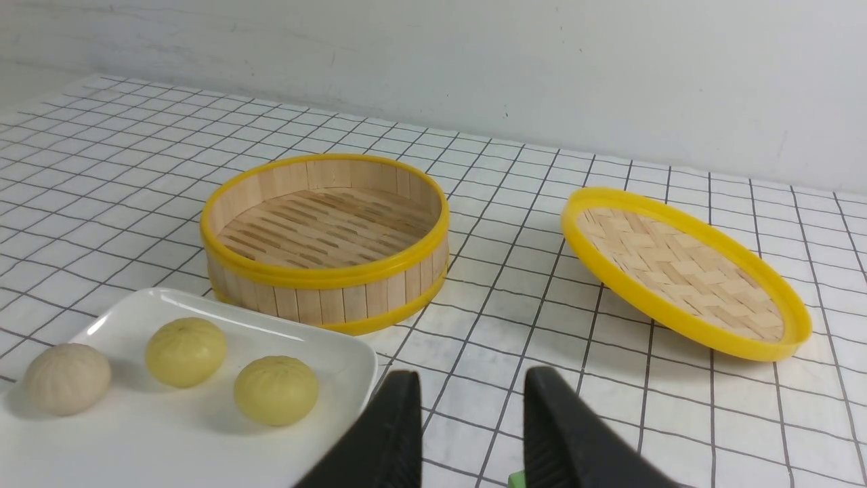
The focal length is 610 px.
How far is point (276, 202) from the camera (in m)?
0.638
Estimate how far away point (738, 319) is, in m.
0.520
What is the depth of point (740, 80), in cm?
72.0
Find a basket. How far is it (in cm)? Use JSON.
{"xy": [326, 222], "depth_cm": 61.2}
